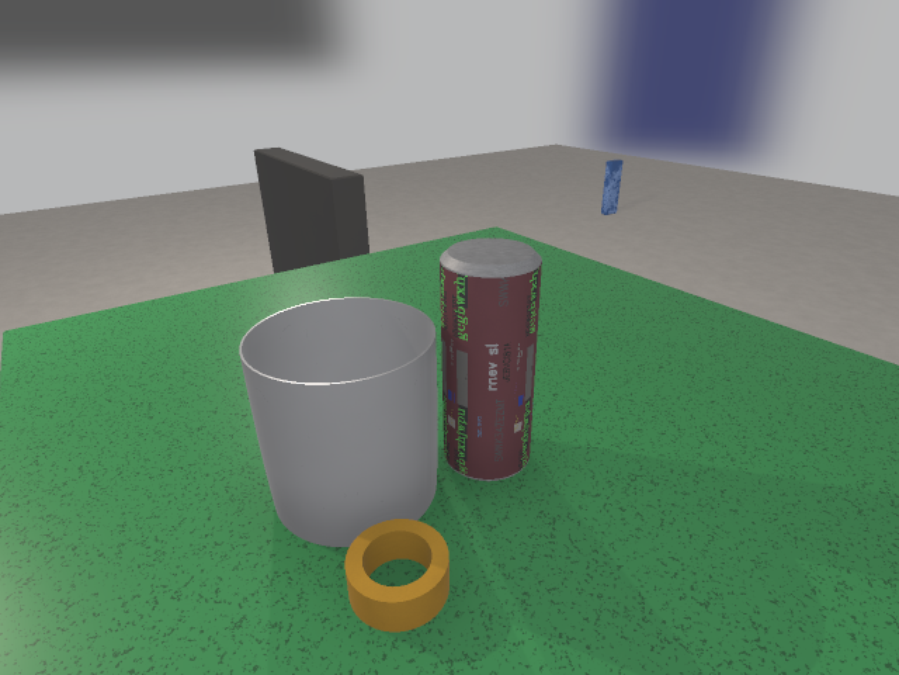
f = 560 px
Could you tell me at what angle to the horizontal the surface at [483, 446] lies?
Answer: about 90 degrees
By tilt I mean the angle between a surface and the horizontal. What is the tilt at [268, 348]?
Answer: about 90 degrees
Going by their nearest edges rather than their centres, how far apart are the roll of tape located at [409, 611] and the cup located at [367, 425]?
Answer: about 0.5 cm
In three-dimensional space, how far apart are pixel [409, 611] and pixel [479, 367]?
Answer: about 11.8 cm
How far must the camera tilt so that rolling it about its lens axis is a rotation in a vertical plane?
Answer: about 27 degrees
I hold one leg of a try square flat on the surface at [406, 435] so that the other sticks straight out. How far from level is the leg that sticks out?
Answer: about 1 degree
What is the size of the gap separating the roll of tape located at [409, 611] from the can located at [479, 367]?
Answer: about 5.5 cm
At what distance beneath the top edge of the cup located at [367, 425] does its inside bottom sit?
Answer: about 9.7 cm
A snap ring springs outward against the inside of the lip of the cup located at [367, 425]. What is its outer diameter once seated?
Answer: about 9.5 cm
